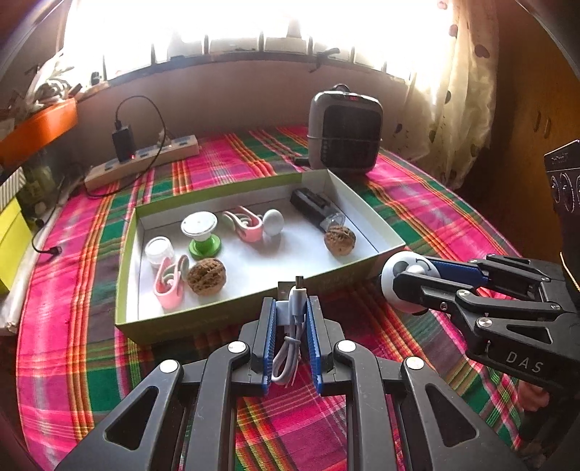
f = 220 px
Estimate depth: the surface at x=249, y=70. Answer in centimeters.
Answer:
42.2 centimetres
The surface at x=160, y=180 is how far from the surface at x=459, y=133? Answer in centimeters.
Answer:
90.4 centimetres
Between the surface at x=465, y=302 and the surface at x=249, y=70, how far is it? Answer in centimeters.
Answer:
60.5 centimetres
How far is the surface at x=258, y=122 from the surface at x=356, y=145? Answer in centimeters.
Answer:
34.0 centimetres
Which one is closer up, the surface at x=465, y=302 or the surface at x=260, y=136?
Answer:
the surface at x=465, y=302
what depth is the surface at x=258, y=122 at
Answer in centimeters.
Answer:
52.5 centimetres
